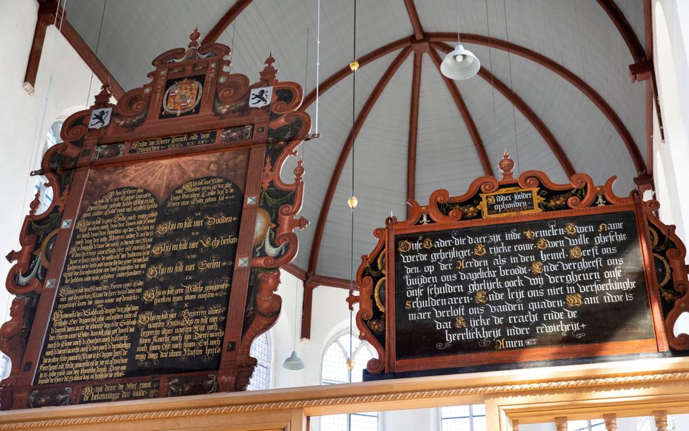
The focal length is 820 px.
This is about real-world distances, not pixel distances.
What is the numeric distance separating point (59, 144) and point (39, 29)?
4.38m

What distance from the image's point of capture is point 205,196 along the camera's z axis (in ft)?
30.0

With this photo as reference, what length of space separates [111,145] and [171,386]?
3.34 m

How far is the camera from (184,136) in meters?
9.68

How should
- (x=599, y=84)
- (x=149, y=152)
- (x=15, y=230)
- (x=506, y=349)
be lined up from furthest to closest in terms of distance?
(x=599, y=84)
(x=15, y=230)
(x=149, y=152)
(x=506, y=349)

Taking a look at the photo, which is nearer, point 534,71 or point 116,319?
point 116,319

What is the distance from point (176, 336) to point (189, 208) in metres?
1.57

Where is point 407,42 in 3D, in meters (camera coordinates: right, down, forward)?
(1.39, -3.79, 17.97)

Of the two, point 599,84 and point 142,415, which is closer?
point 142,415

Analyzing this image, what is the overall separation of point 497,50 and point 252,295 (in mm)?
10949

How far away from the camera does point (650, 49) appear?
12000 mm

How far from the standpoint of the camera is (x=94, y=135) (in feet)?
32.7

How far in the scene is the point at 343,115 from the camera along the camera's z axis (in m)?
18.9

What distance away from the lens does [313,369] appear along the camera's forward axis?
1900 centimetres

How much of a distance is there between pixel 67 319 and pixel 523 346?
4.71 metres

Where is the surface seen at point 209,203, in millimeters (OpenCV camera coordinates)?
(-1503, -131, 9078)

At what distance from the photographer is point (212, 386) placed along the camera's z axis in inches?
309

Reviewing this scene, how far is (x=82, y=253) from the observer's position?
908 centimetres

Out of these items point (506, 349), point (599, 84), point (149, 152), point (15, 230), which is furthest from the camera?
point (599, 84)

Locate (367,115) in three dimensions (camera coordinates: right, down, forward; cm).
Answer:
(55, -234, 1922)

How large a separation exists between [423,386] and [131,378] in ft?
9.54

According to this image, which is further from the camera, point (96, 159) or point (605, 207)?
point (96, 159)

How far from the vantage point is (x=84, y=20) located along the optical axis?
14.1 meters
